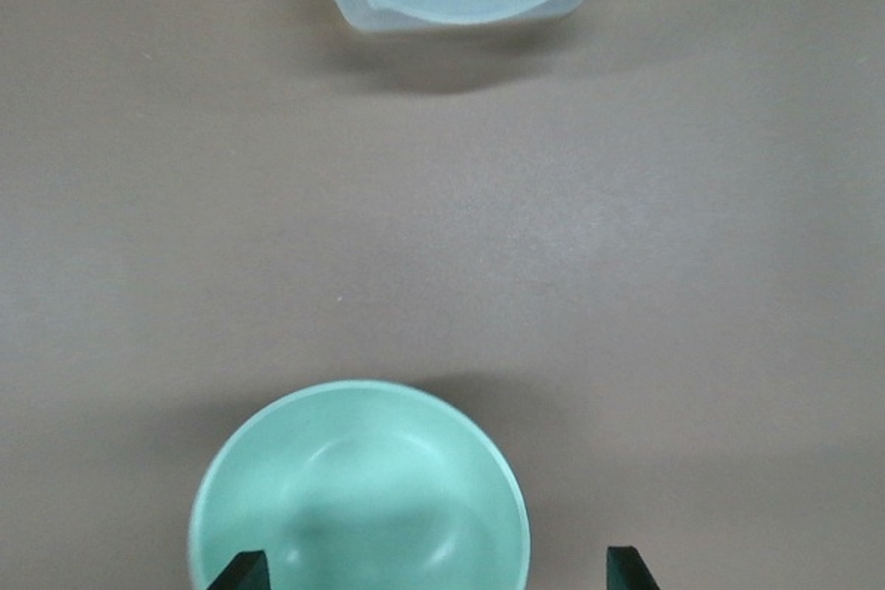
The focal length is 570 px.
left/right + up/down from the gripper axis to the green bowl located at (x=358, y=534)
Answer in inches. left 1.7 inches, down 1.5 inches
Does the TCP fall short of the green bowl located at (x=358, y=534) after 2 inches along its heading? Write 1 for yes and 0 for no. 1
